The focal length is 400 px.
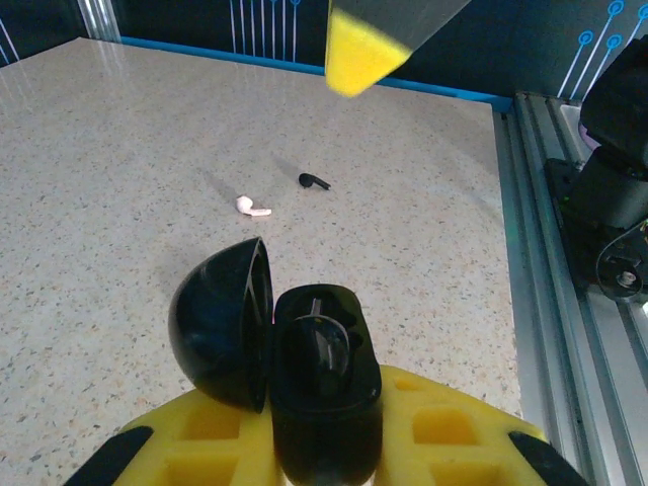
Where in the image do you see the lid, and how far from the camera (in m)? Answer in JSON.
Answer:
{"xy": [223, 328], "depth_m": 0.061}

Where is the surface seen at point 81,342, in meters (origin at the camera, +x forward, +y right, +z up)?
(0.255, -0.158, -0.065)

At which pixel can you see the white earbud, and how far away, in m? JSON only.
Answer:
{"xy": [247, 209], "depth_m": 0.354}

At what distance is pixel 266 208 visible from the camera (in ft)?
1.21

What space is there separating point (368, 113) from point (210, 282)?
0.50 meters

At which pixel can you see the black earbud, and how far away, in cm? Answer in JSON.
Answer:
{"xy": [311, 179], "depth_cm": 39.1}

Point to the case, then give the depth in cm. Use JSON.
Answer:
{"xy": [322, 391], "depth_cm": 6.3}

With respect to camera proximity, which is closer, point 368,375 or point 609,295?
point 368,375

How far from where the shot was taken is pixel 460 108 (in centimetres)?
55.5

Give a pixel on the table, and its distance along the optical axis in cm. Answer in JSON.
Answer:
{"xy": [122, 152], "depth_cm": 42.4}

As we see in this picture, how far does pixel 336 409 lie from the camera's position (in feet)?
0.20

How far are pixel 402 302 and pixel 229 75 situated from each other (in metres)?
0.47

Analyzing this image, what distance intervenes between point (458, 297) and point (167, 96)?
458 millimetres

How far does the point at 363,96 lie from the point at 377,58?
0.43m

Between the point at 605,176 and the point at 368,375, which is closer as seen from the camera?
the point at 368,375

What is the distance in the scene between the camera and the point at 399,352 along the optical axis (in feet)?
0.86

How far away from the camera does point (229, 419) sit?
0.07m

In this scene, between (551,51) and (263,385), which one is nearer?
(263,385)

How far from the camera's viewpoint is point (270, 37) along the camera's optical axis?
2.167 ft

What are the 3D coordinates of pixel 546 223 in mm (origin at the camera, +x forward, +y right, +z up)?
(380, 216, 19)

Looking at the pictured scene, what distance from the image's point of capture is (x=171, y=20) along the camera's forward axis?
0.69m

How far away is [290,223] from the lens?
35.4cm
